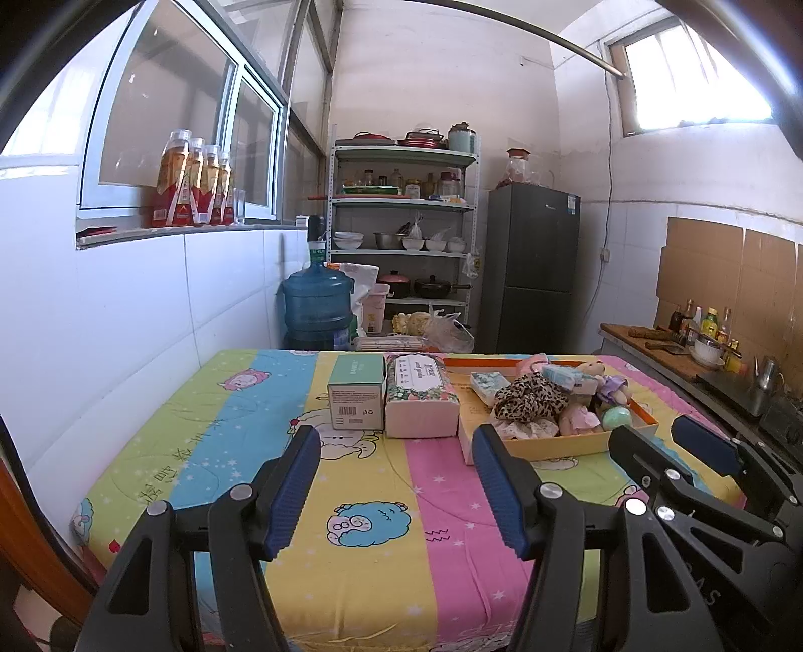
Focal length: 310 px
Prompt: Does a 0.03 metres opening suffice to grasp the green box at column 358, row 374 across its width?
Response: no

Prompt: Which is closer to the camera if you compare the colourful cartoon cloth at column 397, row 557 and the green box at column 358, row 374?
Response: the colourful cartoon cloth

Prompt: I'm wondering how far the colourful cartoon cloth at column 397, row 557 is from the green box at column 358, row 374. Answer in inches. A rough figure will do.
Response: approx 8 inches

